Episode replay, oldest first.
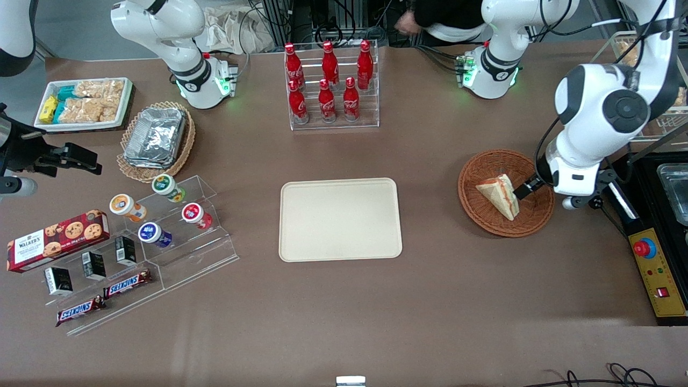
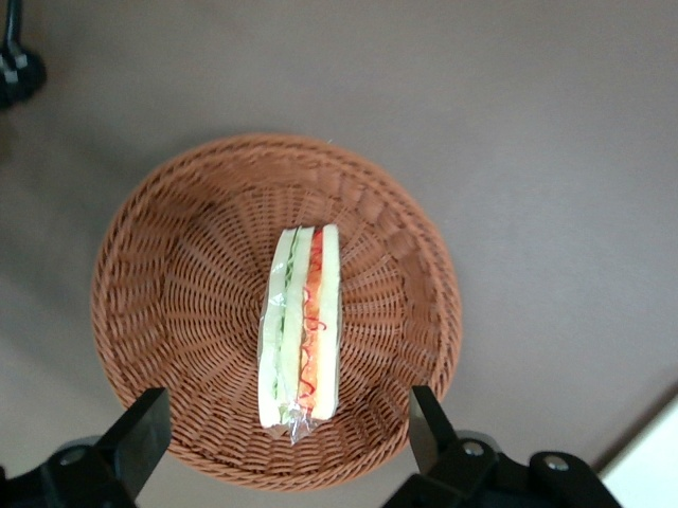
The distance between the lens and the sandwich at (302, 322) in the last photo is 27.7cm.
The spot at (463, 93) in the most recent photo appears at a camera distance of 33.5cm.
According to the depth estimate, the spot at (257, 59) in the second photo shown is 34.0cm from the camera.
